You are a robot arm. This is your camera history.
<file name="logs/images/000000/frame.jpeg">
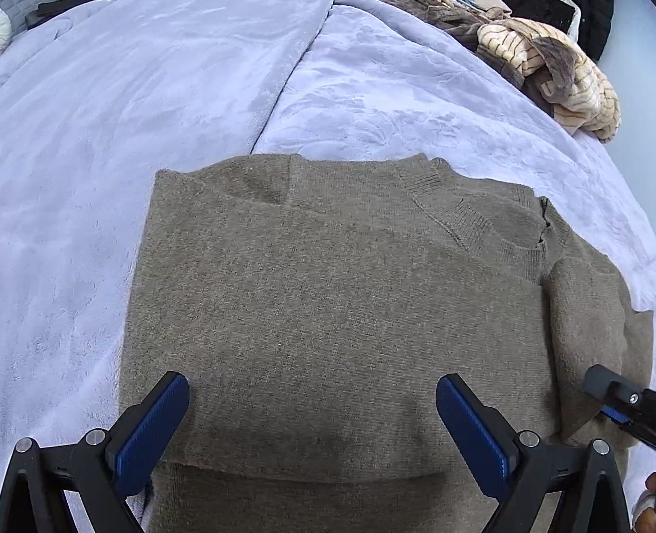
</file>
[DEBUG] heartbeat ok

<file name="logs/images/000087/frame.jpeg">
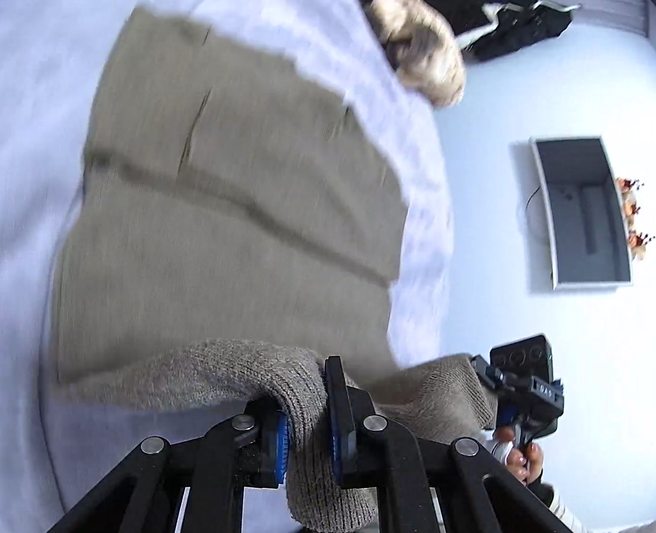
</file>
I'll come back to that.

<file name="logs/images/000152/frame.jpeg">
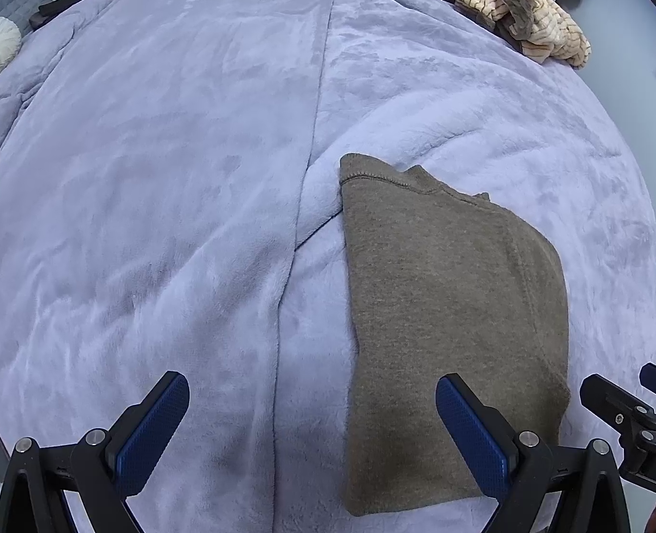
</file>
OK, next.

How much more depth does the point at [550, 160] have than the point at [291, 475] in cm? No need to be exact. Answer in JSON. {"result_cm": 10}
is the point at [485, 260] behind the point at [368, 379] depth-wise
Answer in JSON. {"result": true}
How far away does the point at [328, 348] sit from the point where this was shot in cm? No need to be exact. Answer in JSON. {"result_cm": 20}
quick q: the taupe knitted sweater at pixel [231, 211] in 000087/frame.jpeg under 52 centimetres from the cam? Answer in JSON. {"result": true}
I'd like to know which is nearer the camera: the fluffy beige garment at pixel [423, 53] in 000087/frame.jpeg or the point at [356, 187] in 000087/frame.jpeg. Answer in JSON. {"result": "point at [356, 187] in 000087/frame.jpeg"}
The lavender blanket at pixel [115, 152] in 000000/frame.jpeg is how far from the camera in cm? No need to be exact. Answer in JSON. {"result_cm": 18}
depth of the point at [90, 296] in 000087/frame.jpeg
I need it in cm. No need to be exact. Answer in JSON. {"result_cm": 15}
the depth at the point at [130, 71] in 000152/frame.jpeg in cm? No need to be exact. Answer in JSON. {"result_cm": 26}
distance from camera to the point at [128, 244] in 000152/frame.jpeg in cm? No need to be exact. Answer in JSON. {"result_cm": 21}
